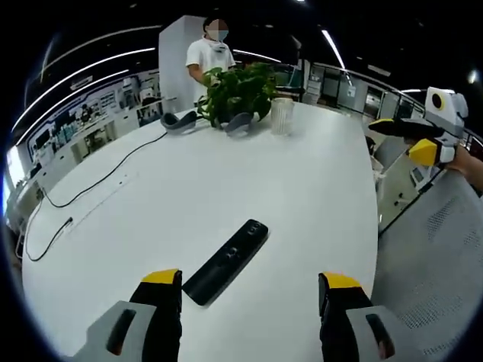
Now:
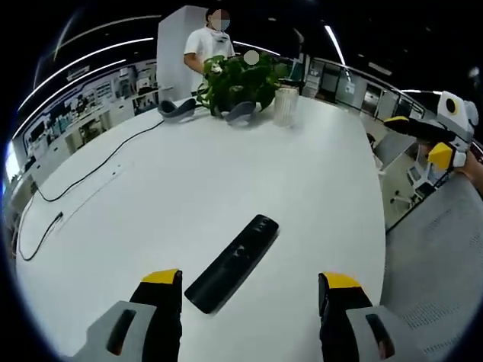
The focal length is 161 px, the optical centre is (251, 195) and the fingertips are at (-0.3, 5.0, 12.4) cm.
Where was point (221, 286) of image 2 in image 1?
[215, 281]
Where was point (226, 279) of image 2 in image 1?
[220, 275]
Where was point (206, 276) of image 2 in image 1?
[202, 272]
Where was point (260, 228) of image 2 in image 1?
[251, 231]
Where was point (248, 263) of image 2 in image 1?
[239, 261]
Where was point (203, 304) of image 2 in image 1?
[199, 297]
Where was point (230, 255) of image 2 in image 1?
[223, 255]
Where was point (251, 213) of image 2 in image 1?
[244, 218]
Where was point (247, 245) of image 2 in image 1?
[239, 247]
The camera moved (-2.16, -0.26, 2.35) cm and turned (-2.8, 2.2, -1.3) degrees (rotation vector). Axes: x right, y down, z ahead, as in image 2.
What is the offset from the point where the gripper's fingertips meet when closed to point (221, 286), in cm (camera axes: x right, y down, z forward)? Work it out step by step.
Same point in image 1: (215, 281)
Lens distortion: large, but it has little effect on this depth
Without the rotation = (215, 281) rotated by (2.8, -2.2, 1.3) degrees = (208, 271)
Shift in y = 271 - 286 = -15 px
Pixels from centre = 271 - 195 = 76 px
Depth = (focal length * move down - pixels from centre * move ahead) / shift = (161 * (-0.26) - 76 * 2.35) / (-15) = (-41.86 - 178.6) / (-15) = -220.46 / (-15) = 14.7 cm
Right of the camera ~ -3.2 cm
Down from the camera ~ 9.5 cm
From the fingertips = (right, down, depth) - fingertips = (-3.2, 9.5, 14.7) - (-0.3, 5.0, 12.4) = (-2.9, 4.5, 2.3) cm
Between the fingers? no
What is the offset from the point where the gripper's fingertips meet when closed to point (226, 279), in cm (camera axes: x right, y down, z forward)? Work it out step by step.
Same point in image 1: (220, 275)
Lens distortion: too large to triangulate
Depth ~ 16.1 cm
Right of the camera ~ -2.8 cm
Down from the camera ~ 9.3 cm
From the fingertips = (right, down, depth) - fingertips = (-2.8, 9.3, 16.1) - (-0.3, 5.0, 12.4) = (-2.5, 4.3, 3.7) cm
Between the fingers? no
